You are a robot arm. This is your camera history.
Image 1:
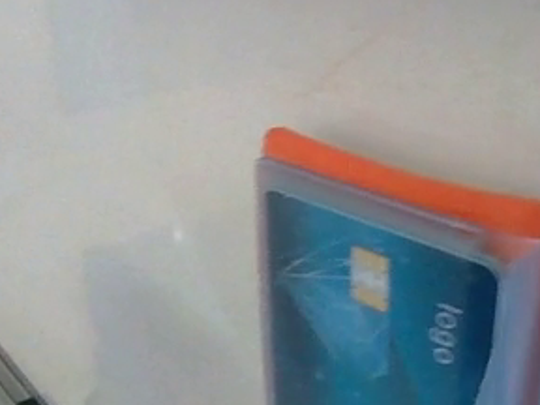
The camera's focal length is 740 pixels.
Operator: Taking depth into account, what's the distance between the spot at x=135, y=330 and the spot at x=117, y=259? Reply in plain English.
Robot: Going straight from the spot at x=135, y=330 to the spot at x=117, y=259 covers 0.027 m.
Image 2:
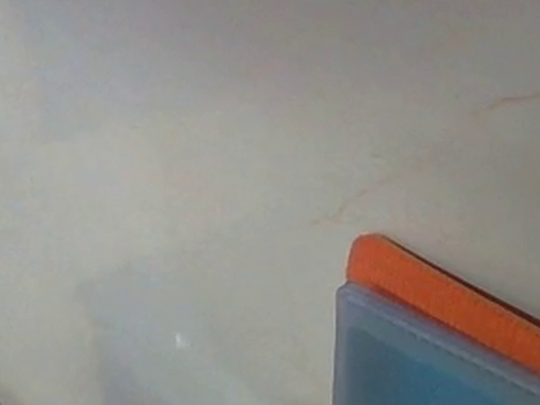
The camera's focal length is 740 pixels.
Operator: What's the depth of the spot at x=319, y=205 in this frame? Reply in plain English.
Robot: Seen from the camera, the spot at x=319, y=205 lies at a depth of 0.127 m.
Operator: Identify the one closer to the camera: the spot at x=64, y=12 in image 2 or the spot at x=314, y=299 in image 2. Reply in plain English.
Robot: The spot at x=64, y=12 in image 2 and the spot at x=314, y=299 in image 2 differ in depth, and the closer of them is the spot at x=314, y=299 in image 2.
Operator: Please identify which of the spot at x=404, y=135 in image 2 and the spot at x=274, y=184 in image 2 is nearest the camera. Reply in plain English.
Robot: Weighing the spot at x=404, y=135 in image 2 against the spot at x=274, y=184 in image 2 for camera distance, the nearer is the spot at x=404, y=135 in image 2.
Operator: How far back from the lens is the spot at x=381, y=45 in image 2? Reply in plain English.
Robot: The spot at x=381, y=45 in image 2 lies at roughly 0.104 m from the camera.
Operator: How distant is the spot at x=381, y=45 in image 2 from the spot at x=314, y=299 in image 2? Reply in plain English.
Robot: distance from the spot at x=314, y=299 in image 2 to the spot at x=381, y=45 in image 2 is roughly 0.053 m
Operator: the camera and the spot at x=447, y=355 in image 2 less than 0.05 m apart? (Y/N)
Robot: N
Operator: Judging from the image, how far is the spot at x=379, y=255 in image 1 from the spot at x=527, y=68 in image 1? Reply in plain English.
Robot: The segment joining the spot at x=379, y=255 in image 1 and the spot at x=527, y=68 in image 1 has a length of 0.040 m.
